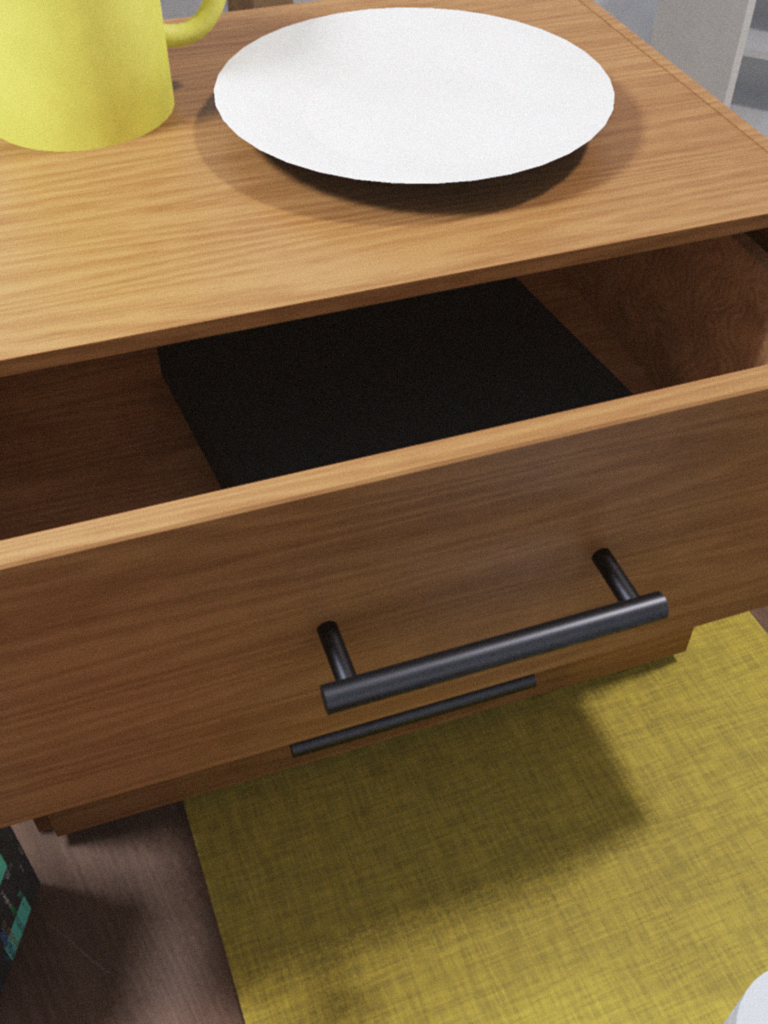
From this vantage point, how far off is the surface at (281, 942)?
0.537 m
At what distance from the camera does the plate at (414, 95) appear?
0.507 m
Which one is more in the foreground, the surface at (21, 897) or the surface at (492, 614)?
the surface at (492, 614)
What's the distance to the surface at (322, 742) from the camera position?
0.524 m
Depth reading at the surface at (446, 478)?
0.351 m
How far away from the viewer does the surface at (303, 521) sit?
0.343 m
